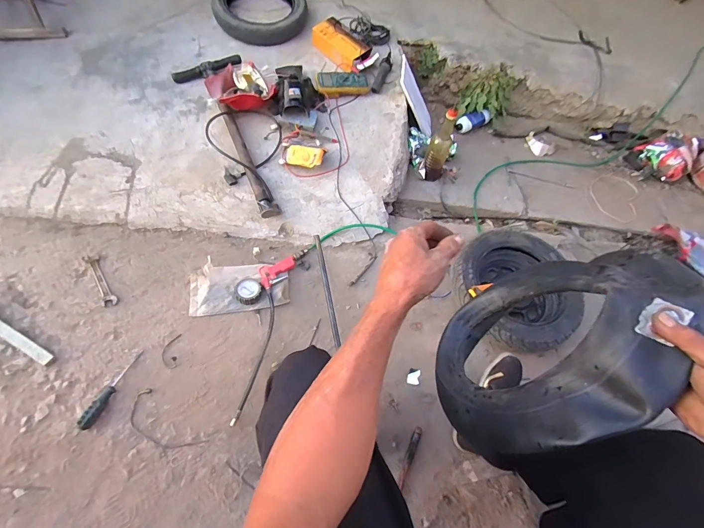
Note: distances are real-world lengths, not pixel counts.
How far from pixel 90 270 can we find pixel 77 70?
0.795 m

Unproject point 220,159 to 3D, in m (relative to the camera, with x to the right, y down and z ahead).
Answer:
(-0.430, -0.341, 1.139)

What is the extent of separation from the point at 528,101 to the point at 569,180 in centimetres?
43.6

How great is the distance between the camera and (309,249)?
108.7cm

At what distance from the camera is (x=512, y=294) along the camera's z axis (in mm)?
630

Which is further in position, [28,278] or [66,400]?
[28,278]

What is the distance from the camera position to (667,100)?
156.1cm

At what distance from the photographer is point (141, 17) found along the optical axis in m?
1.390

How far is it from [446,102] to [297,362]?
1.476 meters

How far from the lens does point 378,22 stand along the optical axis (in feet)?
4.910

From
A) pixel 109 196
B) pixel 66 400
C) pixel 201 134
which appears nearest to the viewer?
pixel 66 400

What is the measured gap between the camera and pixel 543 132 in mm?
1584

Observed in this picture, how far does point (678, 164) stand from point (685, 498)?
1.600m

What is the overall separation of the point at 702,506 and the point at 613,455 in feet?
0.300

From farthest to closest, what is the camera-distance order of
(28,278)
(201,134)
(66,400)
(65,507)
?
1. (201,134)
2. (28,278)
3. (66,400)
4. (65,507)

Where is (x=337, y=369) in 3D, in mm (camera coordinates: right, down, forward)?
(-15, 109, 359)

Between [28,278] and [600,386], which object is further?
[28,278]

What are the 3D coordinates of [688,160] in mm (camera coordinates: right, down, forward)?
(1416, -434, 1467)

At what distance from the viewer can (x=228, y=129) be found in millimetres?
1163

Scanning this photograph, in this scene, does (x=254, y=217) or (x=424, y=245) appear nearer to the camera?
(x=424, y=245)

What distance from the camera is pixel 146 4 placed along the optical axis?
4.644 feet

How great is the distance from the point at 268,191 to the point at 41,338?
0.693 meters

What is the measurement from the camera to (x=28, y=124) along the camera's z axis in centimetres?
112.2
